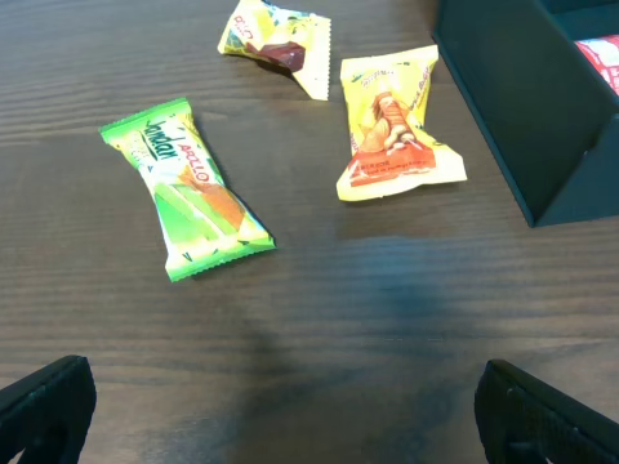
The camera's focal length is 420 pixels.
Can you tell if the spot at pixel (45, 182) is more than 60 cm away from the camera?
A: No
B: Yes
A
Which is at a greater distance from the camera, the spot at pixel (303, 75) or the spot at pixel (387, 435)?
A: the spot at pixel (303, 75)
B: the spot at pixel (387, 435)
A
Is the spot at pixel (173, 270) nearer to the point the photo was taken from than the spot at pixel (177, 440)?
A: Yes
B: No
B
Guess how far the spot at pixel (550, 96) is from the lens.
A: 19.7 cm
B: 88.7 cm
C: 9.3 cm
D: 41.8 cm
A
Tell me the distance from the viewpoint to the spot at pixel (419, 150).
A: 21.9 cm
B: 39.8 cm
A
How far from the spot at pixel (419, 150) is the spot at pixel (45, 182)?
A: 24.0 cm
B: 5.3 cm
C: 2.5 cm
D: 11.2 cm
A
